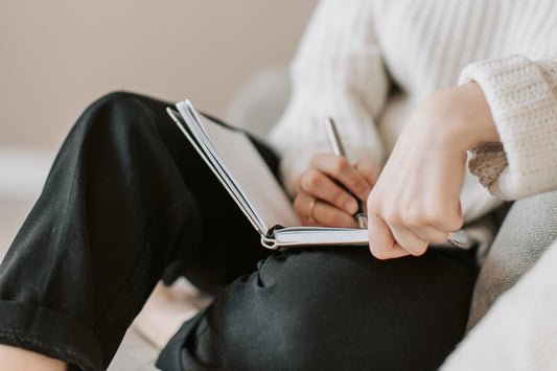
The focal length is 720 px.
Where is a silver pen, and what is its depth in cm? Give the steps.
Location: (341, 152)
Opposite edges: (328, 119), (365, 228)
Size in pixels = √((365 − 328)² + (228 − 119)²) = 115 px
Actual size ≈ 12.2 cm
Distance from the camera = focal length × actual size ÷ size in pixels = 720 × 12.2 ÷ 115 = 76.4 cm
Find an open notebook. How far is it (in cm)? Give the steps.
Location: (255, 185)
Opposite edges: (167, 108), (366, 244)
Size in pixels = √((366 − 167)² + (244 − 108)²) = 241 px
Actual size ≈ 21.7 cm
Distance from the camera = focal length × actual size ÷ size in pixels = 720 × 21.7 ÷ 241 = 64.8 cm
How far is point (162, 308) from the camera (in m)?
0.834
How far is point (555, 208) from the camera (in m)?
0.631
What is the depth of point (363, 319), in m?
0.620
